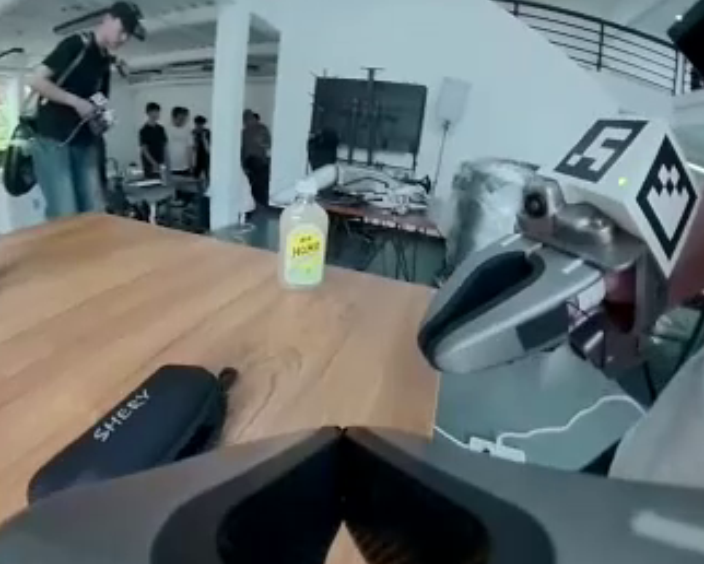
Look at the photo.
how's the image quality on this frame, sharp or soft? It's a bit soft, with little fine detail in the background.
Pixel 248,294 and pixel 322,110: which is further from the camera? Pixel 322,110
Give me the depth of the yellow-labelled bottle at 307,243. 0.49 m
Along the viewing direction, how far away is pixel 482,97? 2.88 m
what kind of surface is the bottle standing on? It's on a wooden tabletop with visible grain.
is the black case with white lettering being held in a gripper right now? No, it's lying on the table.
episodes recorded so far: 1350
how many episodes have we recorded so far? 1350 episodes
